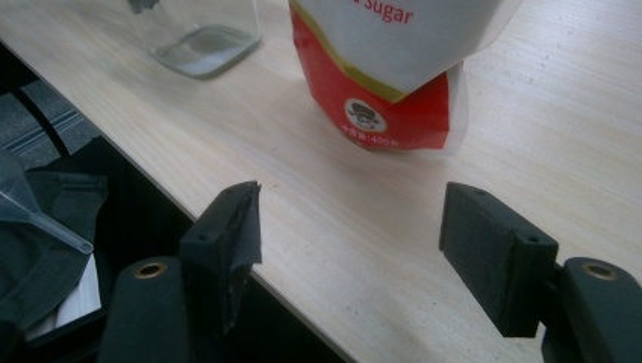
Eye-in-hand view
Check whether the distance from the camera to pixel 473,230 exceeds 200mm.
no
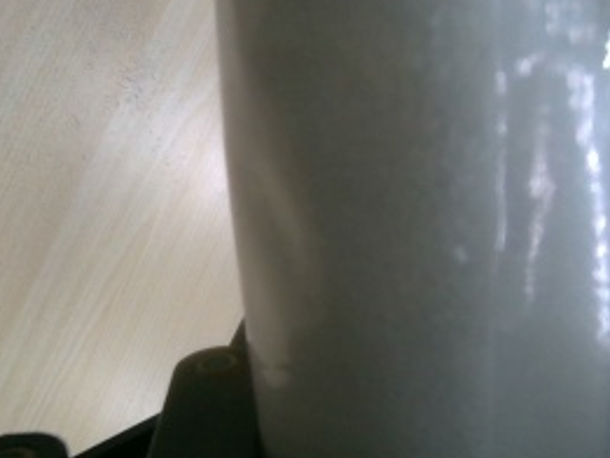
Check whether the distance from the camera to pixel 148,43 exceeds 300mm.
no
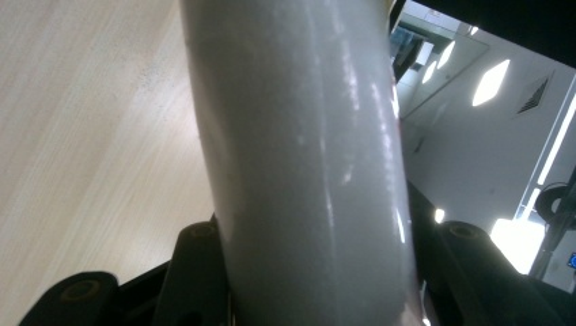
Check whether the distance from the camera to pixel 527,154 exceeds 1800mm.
yes
